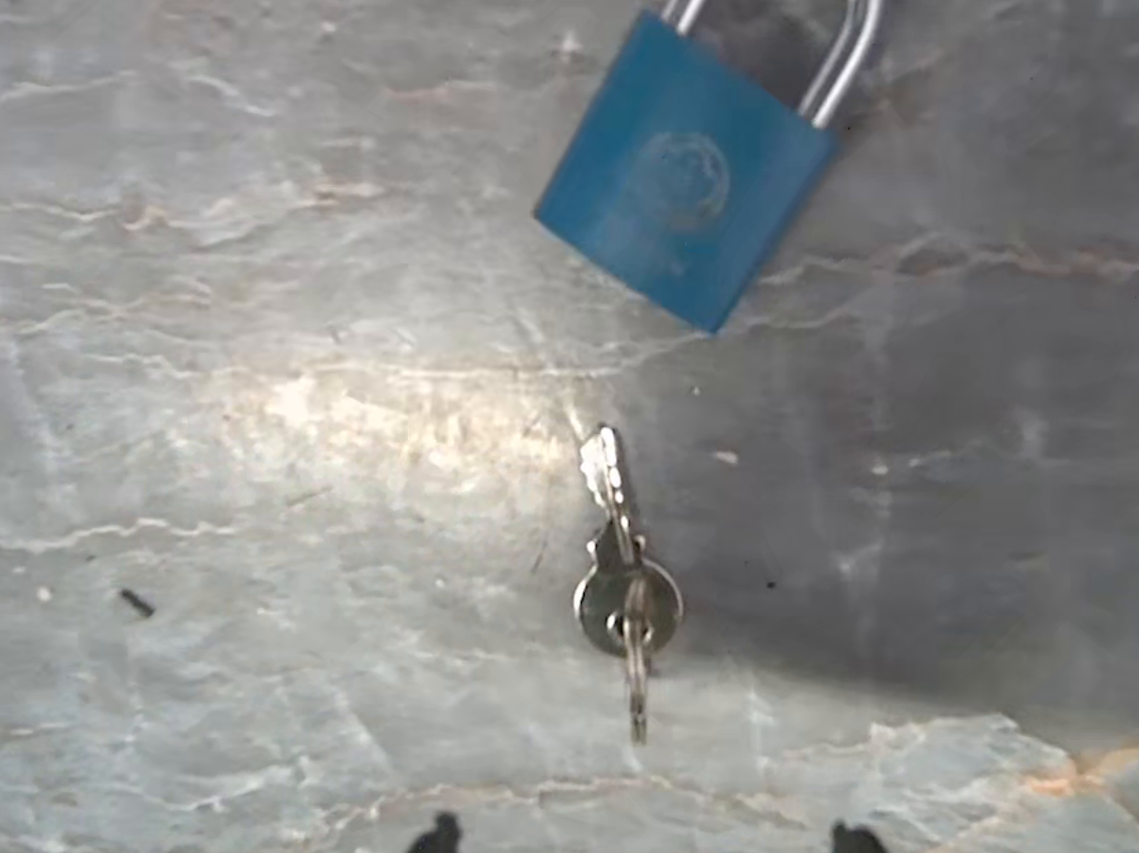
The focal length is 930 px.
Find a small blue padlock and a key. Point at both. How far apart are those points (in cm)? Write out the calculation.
Small blue padlock: at (688, 168), depth ~ 9.7 cm
Key: at (623, 600), depth ~ 12.5 cm
Gap across the image ~ 5.0 cm
Depth gap = 12.5 - 9.7 = 2.8 cm
Straight-line distance = sqrt(gap across the image**2 + depth gap**2) = sqrt(5.0**2 + 2.8**2) = 5.7 cm
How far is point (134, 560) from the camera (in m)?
0.14
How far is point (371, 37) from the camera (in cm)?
10.9
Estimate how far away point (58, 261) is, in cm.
12.4
